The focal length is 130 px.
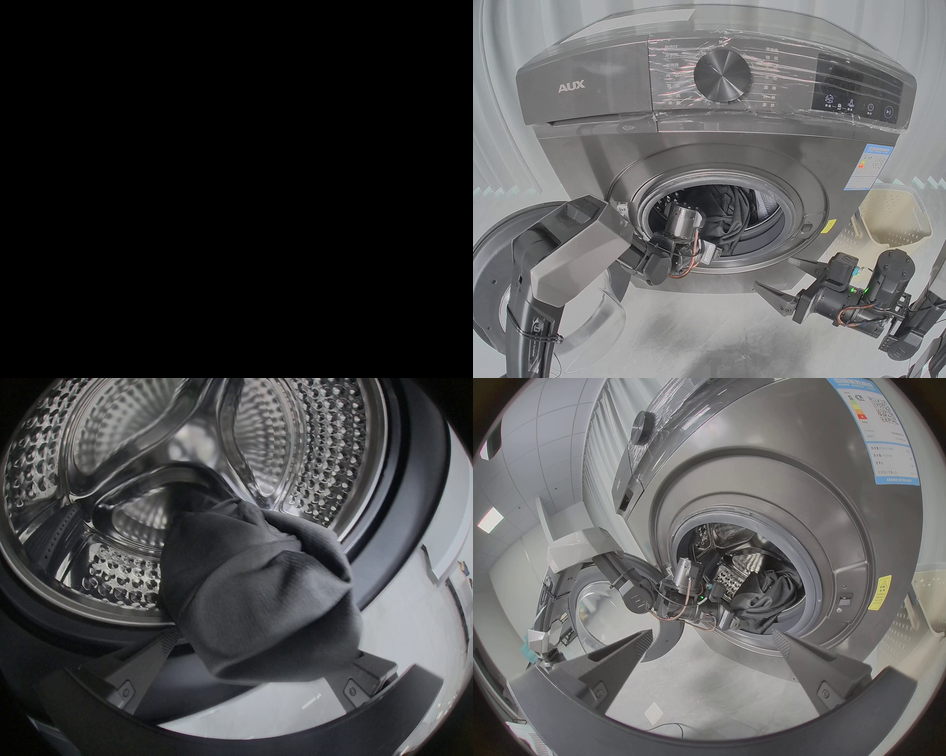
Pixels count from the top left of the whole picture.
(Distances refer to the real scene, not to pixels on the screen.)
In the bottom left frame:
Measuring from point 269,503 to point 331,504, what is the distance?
6.20 inches

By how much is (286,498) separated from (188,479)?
25.3 centimetres

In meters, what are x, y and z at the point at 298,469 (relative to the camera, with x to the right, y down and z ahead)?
(0.158, -0.245, 0.253)

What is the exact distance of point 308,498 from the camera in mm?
255

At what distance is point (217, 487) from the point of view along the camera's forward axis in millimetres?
221

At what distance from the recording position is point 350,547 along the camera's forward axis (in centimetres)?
11.9

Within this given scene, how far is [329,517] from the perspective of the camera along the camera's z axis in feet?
0.727

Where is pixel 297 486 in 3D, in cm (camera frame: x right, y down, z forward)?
(15.6, -20.5, 27.1)

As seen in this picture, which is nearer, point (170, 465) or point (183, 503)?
point (170, 465)

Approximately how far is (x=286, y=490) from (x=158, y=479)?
0.303 metres

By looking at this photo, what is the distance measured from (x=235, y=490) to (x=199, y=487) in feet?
0.248

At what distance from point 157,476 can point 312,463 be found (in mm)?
323

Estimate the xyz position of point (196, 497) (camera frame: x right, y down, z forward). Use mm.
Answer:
(-77, -136, 226)

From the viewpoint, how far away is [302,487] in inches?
10.27

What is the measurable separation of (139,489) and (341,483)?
14.94 inches

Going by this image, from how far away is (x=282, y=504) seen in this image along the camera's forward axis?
1.060 feet

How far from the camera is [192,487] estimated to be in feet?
0.684

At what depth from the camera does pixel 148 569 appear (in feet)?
0.775

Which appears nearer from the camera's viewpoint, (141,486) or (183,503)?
(141,486)

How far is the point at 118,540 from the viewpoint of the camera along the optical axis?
0.202 meters
